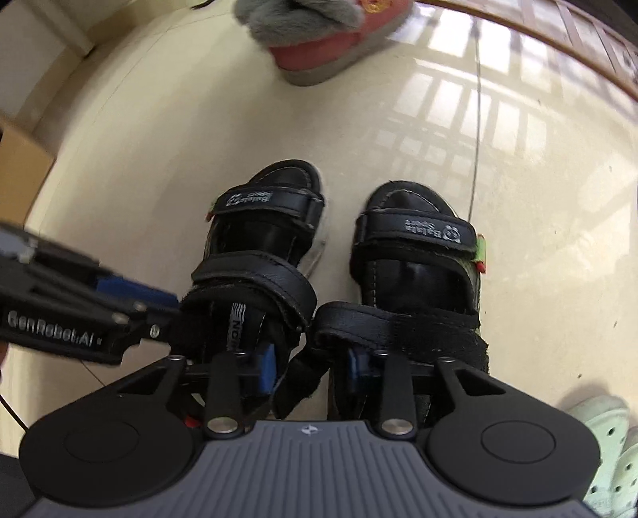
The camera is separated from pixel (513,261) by 16.7 cm.
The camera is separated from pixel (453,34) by 23.1 cm.
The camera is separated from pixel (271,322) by 12.5 cm.
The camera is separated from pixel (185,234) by 23.4 cm.
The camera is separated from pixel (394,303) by 13.9 cm.
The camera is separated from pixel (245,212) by 15.7 cm.
